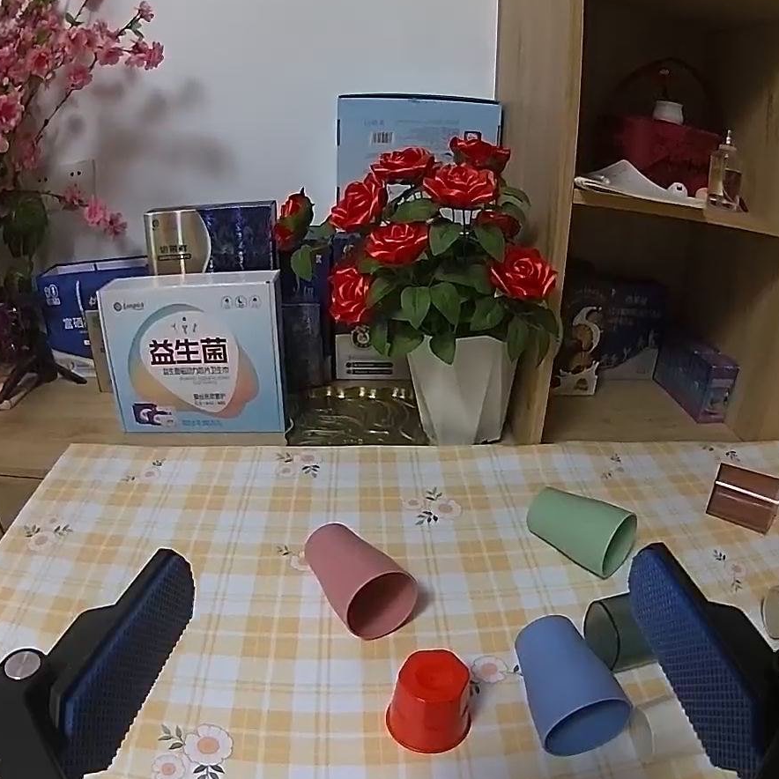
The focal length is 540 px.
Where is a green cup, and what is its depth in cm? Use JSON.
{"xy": [595, 534], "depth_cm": 49.7}
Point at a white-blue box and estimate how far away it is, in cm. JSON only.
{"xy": [193, 344], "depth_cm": 73.7}
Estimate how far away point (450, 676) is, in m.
0.339
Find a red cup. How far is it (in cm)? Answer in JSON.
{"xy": [428, 717], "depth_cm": 32.6}
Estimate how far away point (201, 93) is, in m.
0.830
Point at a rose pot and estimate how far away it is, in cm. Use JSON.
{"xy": [463, 399], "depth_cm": 72.9}
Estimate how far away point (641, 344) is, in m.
0.998
